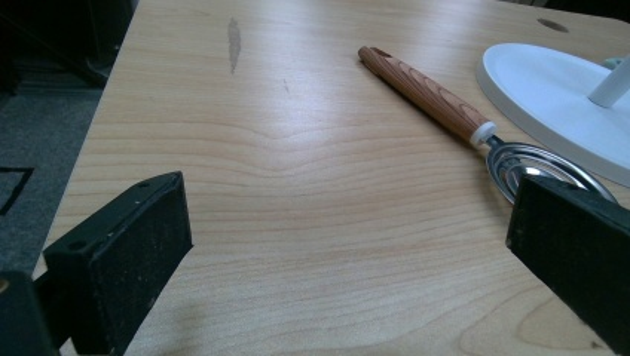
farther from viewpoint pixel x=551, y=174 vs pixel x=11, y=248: Pixel x=11, y=248.
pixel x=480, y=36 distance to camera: 37.4 centimeters.
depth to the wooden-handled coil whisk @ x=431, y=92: 21.7 centimeters.
